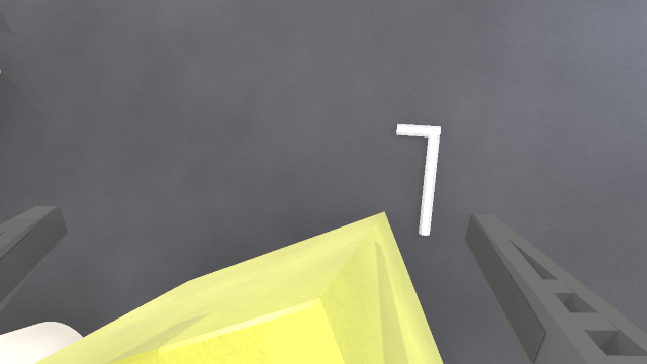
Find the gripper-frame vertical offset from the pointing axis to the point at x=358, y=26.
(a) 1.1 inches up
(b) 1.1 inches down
(a)
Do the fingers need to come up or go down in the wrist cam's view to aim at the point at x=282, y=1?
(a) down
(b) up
(b)
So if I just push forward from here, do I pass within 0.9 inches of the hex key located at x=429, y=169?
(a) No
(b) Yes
(a)
